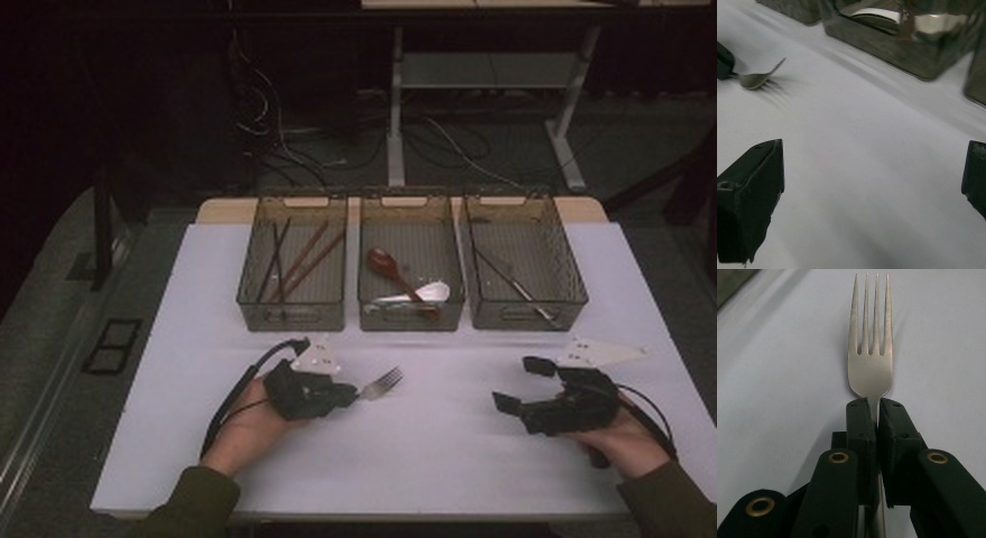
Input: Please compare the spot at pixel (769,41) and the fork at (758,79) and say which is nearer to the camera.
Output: The fork at (758,79).
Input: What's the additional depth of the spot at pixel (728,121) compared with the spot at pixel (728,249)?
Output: 14.6 centimetres.
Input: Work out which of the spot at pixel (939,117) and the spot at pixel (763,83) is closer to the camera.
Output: The spot at pixel (939,117).
